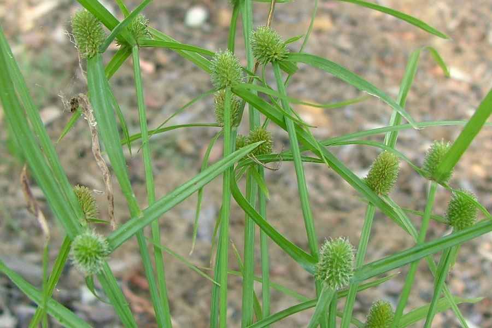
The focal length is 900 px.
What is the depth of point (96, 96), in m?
0.159
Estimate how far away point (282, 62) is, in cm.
17.0
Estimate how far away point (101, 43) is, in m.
0.164
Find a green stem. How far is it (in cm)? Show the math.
Pixel: (264, 252)
Opposite edges: (261, 166), (265, 317)
Size in pixels = sqrt((265 - 261)^2 + (317 - 166)^2) = 151 px
Physical size: about 2.9 cm
Distance from the camera = focal length * physical size / size in pixels = 900 * 2.9 / 151 = 17.3 cm
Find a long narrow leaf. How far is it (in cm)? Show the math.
Pixel: (273, 232)
Opposite edges: (230, 189), (312, 270)
Size in pixels = sqrt((312 - 230)^2 + (270 - 189)^2) = 115 px
Physical size: about 2.0 cm
Distance from the camera = focal length * physical size / size in pixels = 900 * 2.0 / 115 = 15.7 cm
